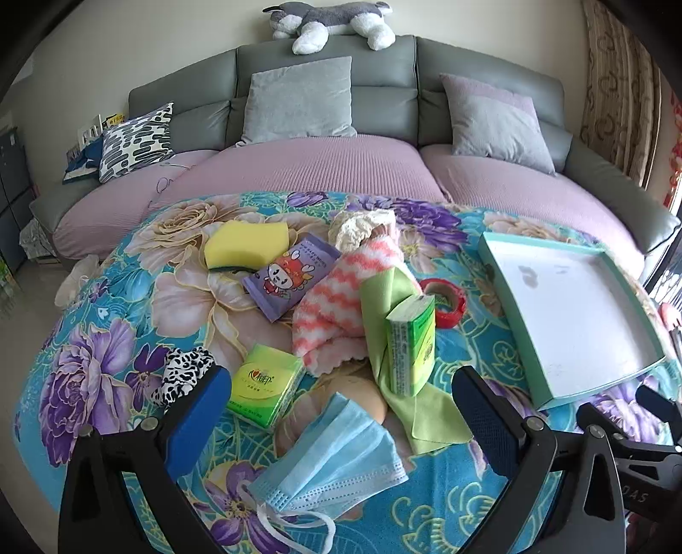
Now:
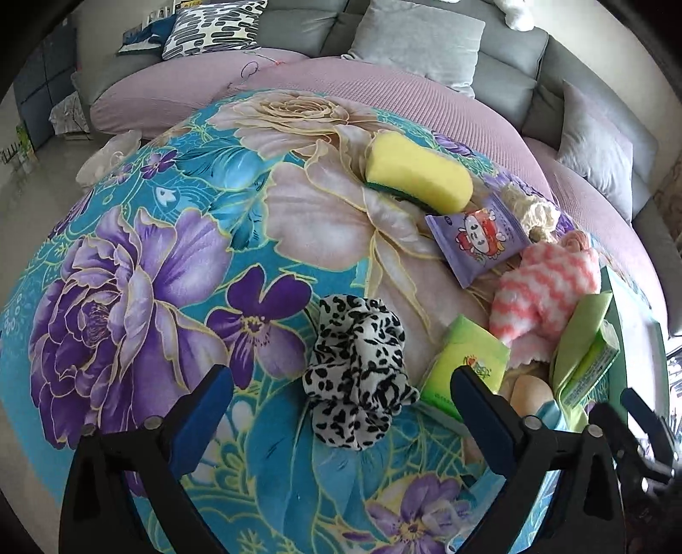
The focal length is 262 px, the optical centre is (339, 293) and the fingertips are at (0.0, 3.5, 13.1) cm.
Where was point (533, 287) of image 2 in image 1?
[310, 299]
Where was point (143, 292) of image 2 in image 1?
[96, 371]
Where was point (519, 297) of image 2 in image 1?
[301, 313]
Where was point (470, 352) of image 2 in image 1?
[256, 367]
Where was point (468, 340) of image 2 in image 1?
[256, 359]
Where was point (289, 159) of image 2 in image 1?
[165, 269]
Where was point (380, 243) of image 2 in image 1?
[216, 310]
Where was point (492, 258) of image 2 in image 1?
[297, 290]
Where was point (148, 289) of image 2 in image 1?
[98, 369]
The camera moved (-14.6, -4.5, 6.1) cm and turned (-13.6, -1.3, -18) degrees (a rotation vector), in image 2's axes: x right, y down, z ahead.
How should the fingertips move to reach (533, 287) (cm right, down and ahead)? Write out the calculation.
In image 1: (310, 299)
Lens distortion: too large to triangulate
Depth by eye ≈ 14.5 cm
Right of the camera ≈ 13.4 cm
Down from the camera ≈ -0.4 cm
From the fingertips = (right, down, depth) − fingertips = (13.4, -0.4, 14.5) − (0.0, 3.5, 13.1) = (13.4, -3.9, 1.4) cm
Between the fingers? no
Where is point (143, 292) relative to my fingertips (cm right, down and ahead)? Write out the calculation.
In image 1: (96, 371)
Lens distortion: noticeable, but triangulation still works here
Without the rotation = (96, 371) rotated by (13.6, 1.3, 18) degrees = (106, 232)
Shift in y = 232 − 292 = -60 px
Pixels from centre = 232 − 293 = -61 px
Depth = (focal length × move down − pixels from centre × move ahead) / shift = (262 × (-4.5) − (-61) × 6.1) / (-60) = (-1179 − (-372.1)) / (-60) = -806.9 / (-60) = 13.4 cm
Right of the camera ≈ -12.6 cm
Down from the camera ≈ -0.1 cm
From the fingertips = (right, down, depth) − fingertips = (-12.6, -0.1, 13.4) − (0.0, 3.5, 13.1) = (-12.6, -3.6, 0.3) cm
Between the fingers? no
